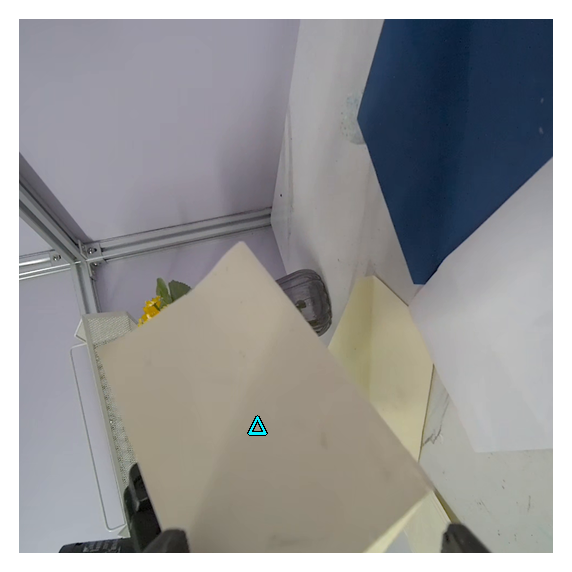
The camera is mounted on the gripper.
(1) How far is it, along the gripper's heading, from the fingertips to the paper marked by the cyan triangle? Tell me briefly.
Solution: Approximately 1.4 inches.
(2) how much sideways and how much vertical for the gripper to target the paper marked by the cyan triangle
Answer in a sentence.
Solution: Correction is 0.7 inches left and 0.3 inches up.
